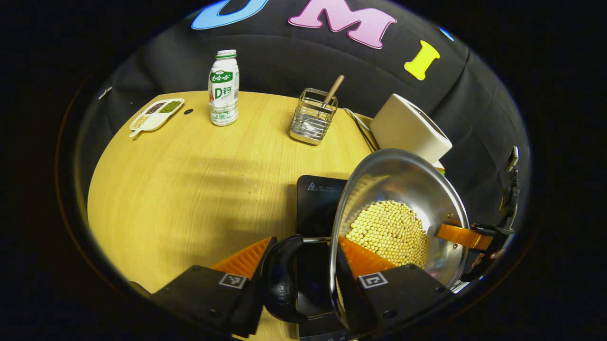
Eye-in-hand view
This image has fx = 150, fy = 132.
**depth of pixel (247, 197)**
I'd say 21.7 cm.

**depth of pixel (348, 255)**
I'd say 9.6 cm.

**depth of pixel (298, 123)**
I'd say 29.7 cm.

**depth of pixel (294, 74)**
I'd say 41.0 cm.

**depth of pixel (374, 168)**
I'd say 17.7 cm.

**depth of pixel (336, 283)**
I'd say 7.4 cm.

